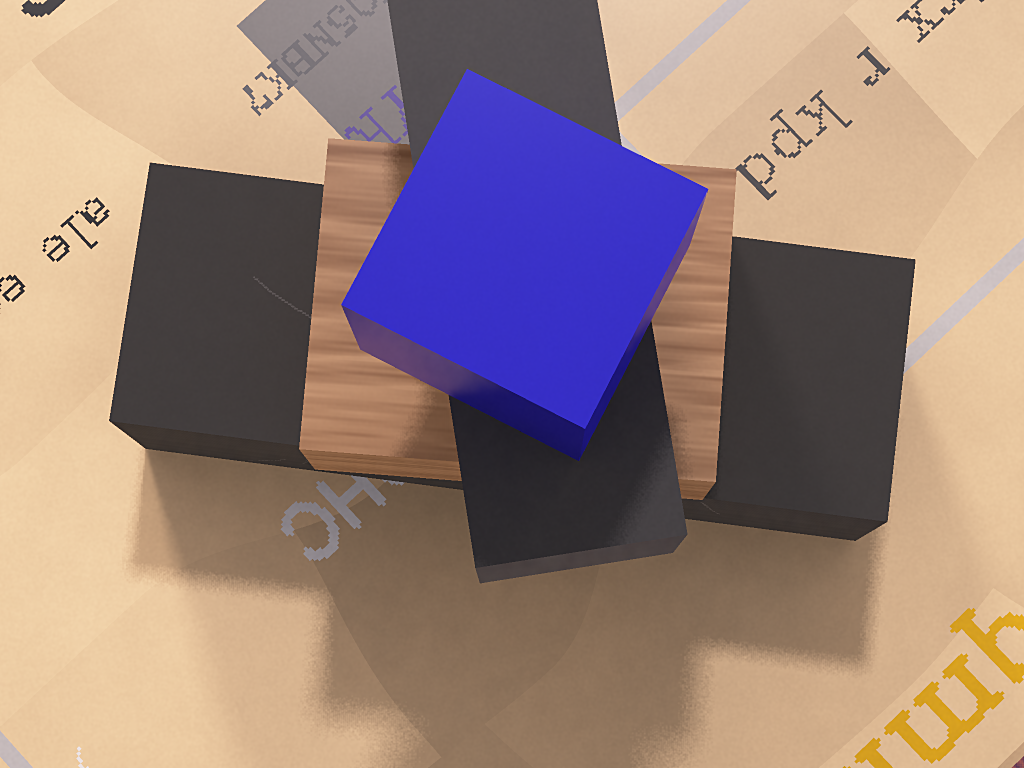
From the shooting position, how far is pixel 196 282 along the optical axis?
38.1cm

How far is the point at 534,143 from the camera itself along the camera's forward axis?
0.949ft

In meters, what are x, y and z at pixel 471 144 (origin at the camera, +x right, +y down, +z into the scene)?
(-0.005, -0.030, 0.289)

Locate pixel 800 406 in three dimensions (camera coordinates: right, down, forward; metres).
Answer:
(0.047, 0.004, 0.377)

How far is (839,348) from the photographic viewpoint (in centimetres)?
37.9

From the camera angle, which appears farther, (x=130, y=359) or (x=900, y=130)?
(x=900, y=130)

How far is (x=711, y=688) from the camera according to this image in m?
0.407

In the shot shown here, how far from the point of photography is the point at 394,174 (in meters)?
0.356

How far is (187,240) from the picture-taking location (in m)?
0.382

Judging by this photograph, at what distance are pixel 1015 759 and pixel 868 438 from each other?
0.232ft

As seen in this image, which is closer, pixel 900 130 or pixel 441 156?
pixel 441 156

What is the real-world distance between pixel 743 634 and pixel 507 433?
10.6 cm

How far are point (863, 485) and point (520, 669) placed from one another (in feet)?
0.237

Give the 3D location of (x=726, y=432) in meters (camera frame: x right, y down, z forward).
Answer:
(0.035, 0.008, 0.377)

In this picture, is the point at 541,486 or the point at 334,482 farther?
the point at 334,482

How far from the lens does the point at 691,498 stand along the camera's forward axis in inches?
14.73

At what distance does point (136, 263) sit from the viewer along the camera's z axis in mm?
381

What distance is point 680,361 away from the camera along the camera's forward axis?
0.351m

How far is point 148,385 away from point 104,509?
1.68 inches

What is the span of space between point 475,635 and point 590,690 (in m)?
0.022

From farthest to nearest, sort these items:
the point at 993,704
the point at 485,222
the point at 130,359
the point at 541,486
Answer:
the point at 993,704 → the point at 130,359 → the point at 541,486 → the point at 485,222

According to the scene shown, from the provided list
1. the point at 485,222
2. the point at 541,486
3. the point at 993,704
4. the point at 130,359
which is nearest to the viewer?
the point at 485,222

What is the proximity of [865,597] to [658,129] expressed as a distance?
91mm
